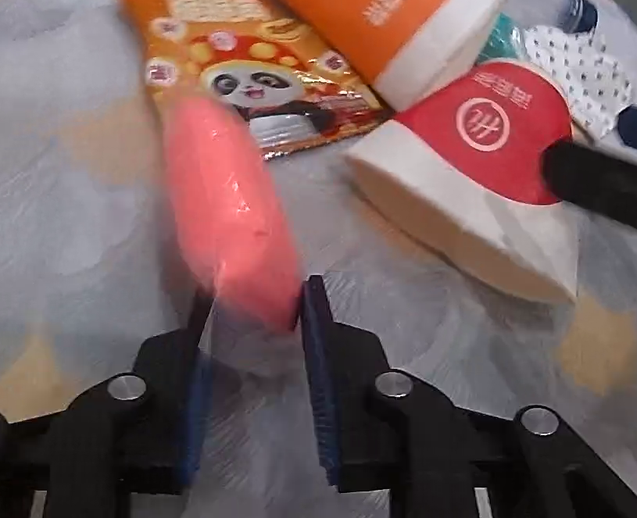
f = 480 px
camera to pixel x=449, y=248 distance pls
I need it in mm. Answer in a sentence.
The camera is separated from pixel x=449, y=248 by 161 mm.
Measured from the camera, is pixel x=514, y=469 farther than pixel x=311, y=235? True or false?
False
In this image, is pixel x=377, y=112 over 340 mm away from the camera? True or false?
False
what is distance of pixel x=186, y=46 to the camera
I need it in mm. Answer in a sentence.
In this image, the depth of pixel x=186, y=46 is roughly 170 mm.
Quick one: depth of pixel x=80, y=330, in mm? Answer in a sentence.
In this image, the depth of pixel x=80, y=330 is roughly 118 mm.
